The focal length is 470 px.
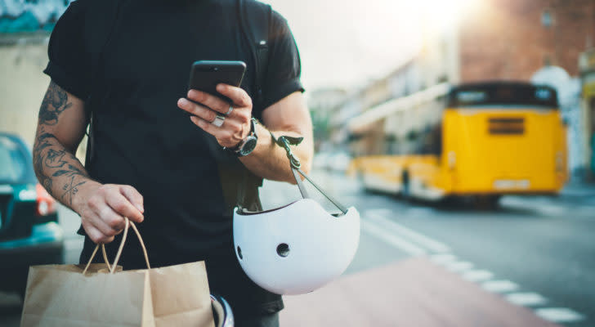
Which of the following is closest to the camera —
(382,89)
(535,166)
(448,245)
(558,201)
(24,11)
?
(24,11)

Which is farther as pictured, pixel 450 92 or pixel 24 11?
pixel 450 92

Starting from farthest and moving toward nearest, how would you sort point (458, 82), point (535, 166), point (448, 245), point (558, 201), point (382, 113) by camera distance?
point (458, 82), point (382, 113), point (558, 201), point (535, 166), point (448, 245)

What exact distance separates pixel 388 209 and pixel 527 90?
4.56 m

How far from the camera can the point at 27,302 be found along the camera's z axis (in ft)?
3.34

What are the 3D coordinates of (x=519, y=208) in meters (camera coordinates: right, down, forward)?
(5.97, 1.20, 12.72)

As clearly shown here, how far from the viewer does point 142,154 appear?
1252 mm

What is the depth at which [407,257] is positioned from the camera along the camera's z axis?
684 cm

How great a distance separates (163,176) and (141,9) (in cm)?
47

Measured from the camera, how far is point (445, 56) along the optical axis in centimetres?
2947

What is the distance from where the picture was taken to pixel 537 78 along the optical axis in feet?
71.5

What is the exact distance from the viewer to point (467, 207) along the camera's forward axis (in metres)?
12.9

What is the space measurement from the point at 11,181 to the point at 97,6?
3.34m

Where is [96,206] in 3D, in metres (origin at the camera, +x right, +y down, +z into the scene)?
(-0.43, 0.09, 1.01)

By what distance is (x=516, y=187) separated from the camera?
11305 millimetres

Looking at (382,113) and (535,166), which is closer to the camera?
(535,166)

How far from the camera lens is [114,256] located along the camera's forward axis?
1243mm

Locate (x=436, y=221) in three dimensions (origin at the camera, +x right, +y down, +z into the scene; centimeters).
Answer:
(306, 127, 1038)

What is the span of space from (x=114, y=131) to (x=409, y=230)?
8392mm

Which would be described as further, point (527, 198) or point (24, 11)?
point (527, 198)

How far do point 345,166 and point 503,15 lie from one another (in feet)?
61.6

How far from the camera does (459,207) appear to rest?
12.9 m

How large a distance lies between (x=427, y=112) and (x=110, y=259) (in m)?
12.3
